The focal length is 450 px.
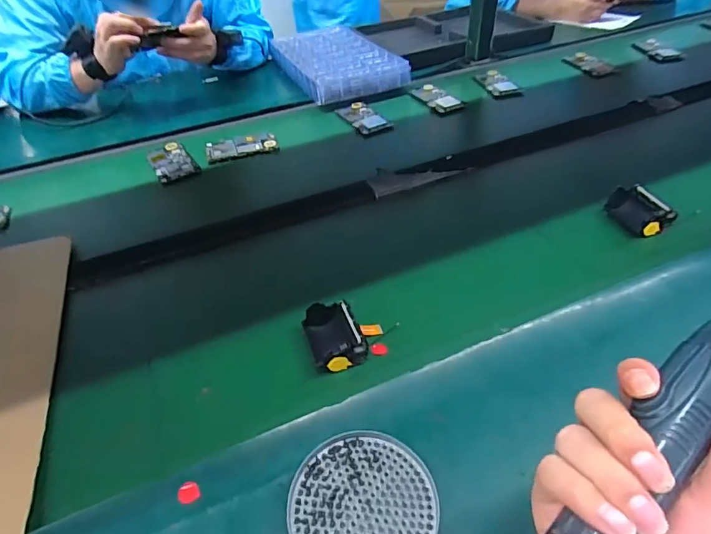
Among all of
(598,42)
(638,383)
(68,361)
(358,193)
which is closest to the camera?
(638,383)

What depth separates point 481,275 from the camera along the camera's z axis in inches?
23.18

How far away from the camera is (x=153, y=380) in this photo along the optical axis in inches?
18.34

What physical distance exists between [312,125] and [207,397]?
555 mm

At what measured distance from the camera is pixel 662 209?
56.2 cm

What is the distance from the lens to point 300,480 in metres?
0.37

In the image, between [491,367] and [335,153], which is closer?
[491,367]

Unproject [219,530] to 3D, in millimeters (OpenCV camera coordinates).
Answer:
(-106, 205, 353)

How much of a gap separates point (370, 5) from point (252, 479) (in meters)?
1.74

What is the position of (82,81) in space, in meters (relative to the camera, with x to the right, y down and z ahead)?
(-0.528, -0.358, 0.876)

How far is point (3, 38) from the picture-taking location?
866mm

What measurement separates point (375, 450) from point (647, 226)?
17.96 inches

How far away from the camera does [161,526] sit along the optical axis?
0.36 metres

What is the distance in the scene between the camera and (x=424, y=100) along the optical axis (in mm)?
895

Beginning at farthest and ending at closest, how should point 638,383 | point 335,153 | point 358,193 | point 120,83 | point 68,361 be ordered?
point 120,83, point 335,153, point 358,193, point 68,361, point 638,383

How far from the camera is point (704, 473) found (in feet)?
0.68

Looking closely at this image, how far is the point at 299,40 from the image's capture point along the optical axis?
110.4 centimetres

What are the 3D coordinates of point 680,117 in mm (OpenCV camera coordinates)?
(622, -286, 870)

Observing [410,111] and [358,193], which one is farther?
[410,111]

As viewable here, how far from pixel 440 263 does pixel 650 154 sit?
615 mm

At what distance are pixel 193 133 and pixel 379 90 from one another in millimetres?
376

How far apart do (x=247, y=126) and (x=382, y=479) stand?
0.68 meters

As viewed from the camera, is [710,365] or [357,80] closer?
[710,365]
